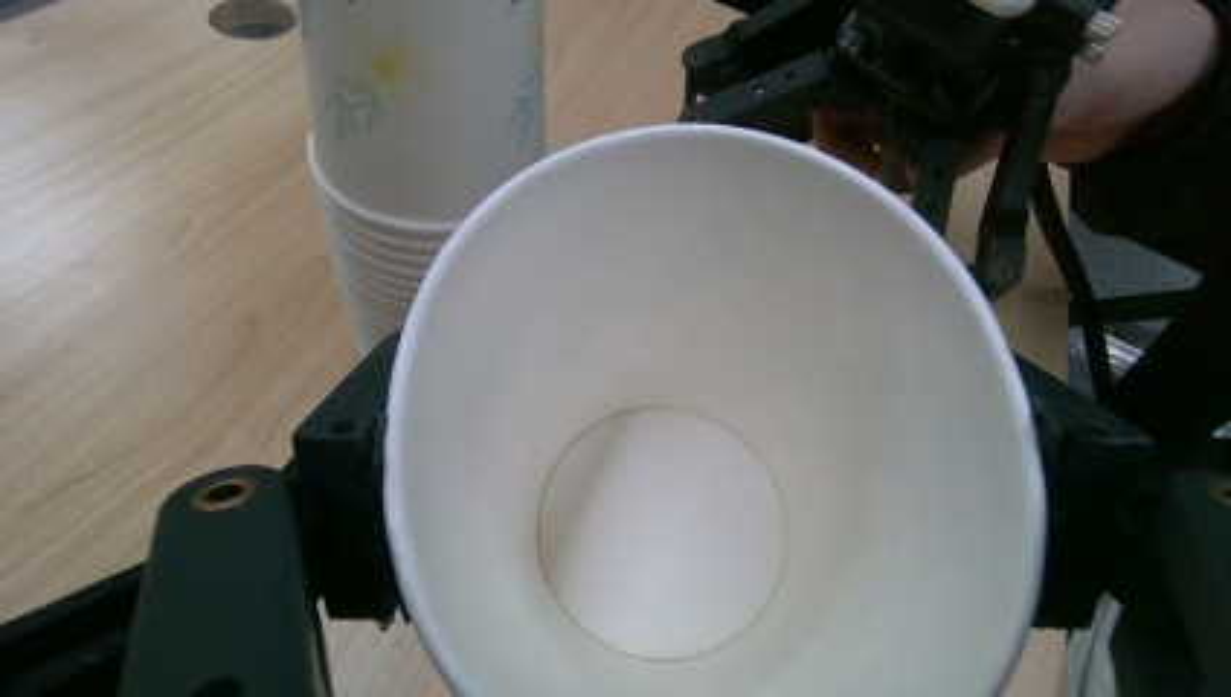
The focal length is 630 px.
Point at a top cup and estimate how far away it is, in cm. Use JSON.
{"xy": [425, 65], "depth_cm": 14.2}
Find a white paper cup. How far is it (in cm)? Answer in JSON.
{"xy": [715, 509], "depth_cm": 11.3}
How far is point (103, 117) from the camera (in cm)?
31.6
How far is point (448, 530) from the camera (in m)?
0.075
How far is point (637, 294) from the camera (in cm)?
9.6
